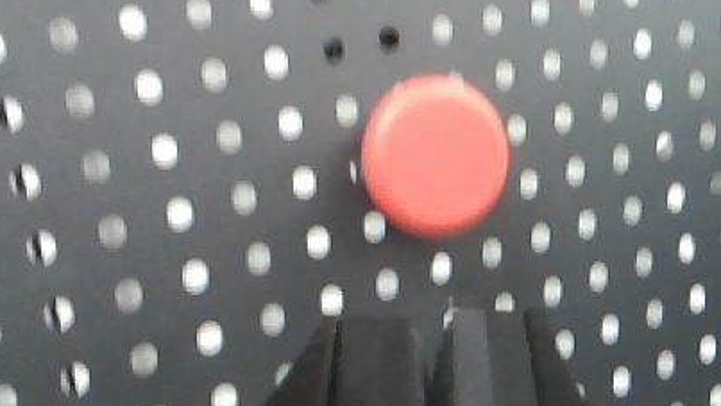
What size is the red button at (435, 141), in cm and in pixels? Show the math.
Physical size ≈ 4.0 cm
Edge pixels: (435, 76), (435, 236)
Size in pixels = 236 − 76 = 160 px
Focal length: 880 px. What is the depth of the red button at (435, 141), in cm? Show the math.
Depth = focal length × physical size ÷ size in pixels = 880 × 4.0 ÷ 160 = 22.0 cm
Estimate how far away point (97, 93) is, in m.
0.208
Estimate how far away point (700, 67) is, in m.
0.268
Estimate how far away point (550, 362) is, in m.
0.101
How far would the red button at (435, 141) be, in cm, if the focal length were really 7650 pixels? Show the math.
Depth = focal length × physical size ÷ size in pixels = 7650 × 4.0 ÷ 160 = 191.2 cm
